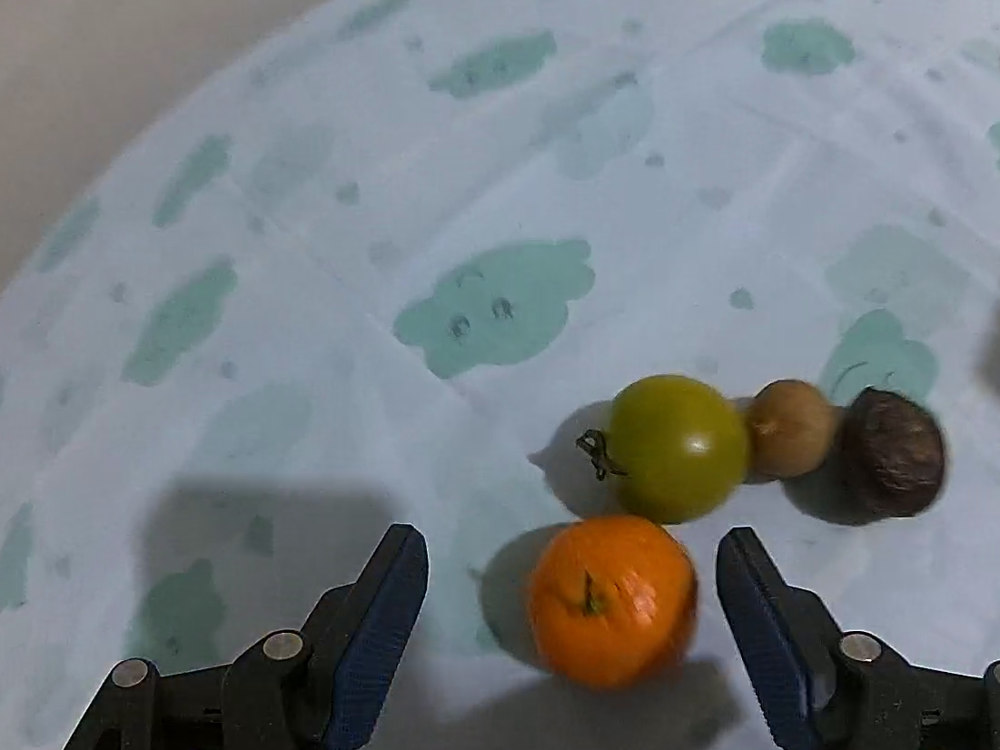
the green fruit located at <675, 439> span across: 1.4 in
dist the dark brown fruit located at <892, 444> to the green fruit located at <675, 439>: 2.2 in
